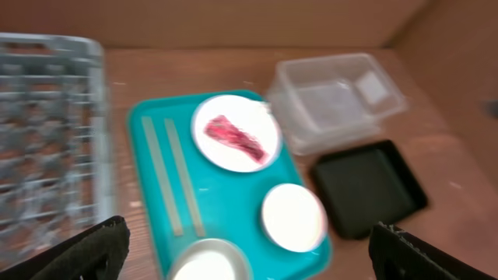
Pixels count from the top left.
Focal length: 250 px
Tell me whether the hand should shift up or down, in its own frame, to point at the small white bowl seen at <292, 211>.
Down
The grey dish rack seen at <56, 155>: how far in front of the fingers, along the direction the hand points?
281 millimeters
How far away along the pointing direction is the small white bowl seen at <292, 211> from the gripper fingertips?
304 millimeters
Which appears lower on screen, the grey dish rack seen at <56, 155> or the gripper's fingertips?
The gripper's fingertips
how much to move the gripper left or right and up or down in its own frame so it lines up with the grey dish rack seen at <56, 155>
Left: 313 millimeters; down: 127 millimeters
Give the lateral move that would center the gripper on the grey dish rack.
Left: 313 millimeters
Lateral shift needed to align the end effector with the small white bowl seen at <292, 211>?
Right: 82 millimeters
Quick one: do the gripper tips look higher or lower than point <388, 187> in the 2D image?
Lower
